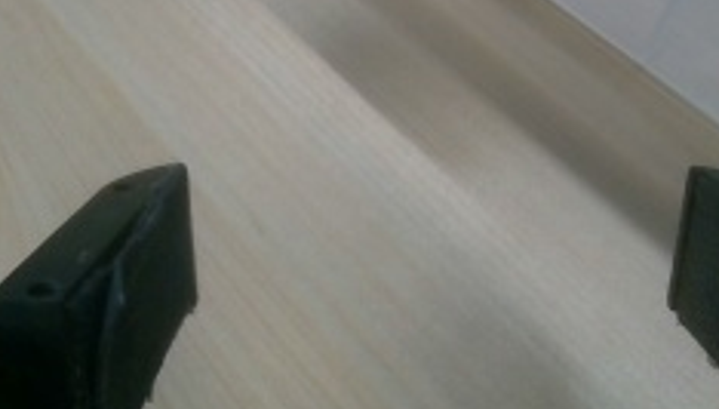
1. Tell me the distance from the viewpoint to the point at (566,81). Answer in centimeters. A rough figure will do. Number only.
17
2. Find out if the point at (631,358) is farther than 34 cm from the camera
no
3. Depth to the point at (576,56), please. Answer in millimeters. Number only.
172
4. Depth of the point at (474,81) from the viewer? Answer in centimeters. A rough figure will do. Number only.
17
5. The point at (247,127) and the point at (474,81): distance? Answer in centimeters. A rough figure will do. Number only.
6
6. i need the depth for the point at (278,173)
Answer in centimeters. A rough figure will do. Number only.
17
